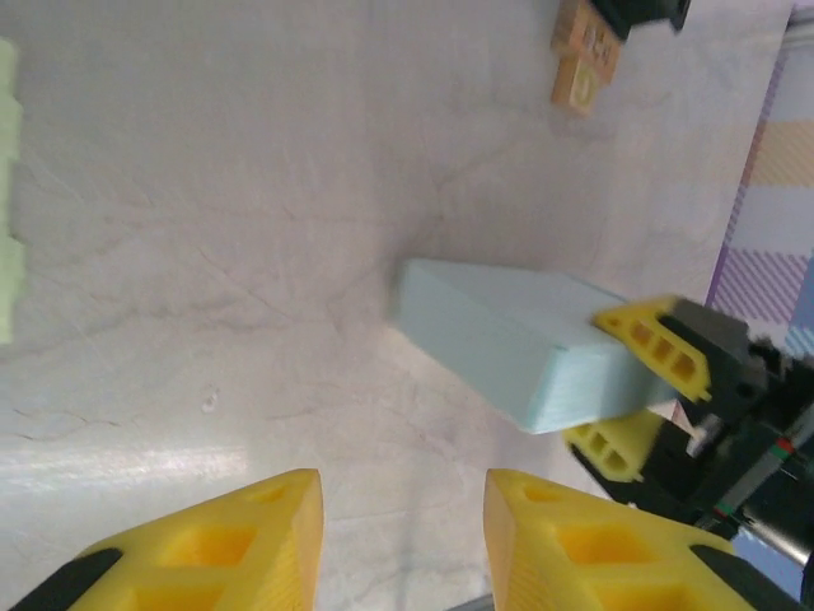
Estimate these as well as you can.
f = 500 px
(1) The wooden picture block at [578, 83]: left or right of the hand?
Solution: Right!
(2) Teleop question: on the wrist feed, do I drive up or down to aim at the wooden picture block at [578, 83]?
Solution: Up.
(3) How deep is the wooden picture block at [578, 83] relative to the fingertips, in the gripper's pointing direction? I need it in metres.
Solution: 0.293 metres from the fingertips.
